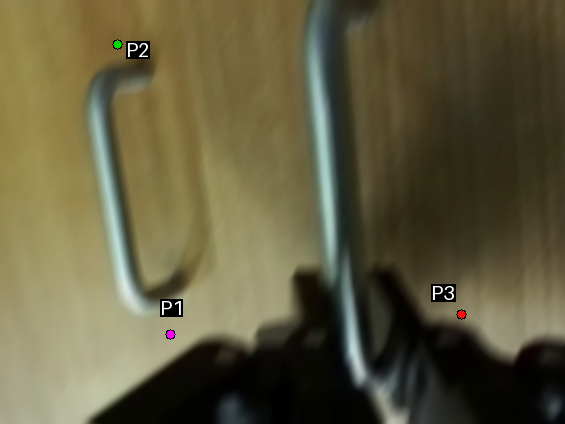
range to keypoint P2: 26.4 centimeters
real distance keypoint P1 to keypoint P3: 13.7 centimeters
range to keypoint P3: 22.3 centimeters
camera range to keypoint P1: 28.6 centimeters
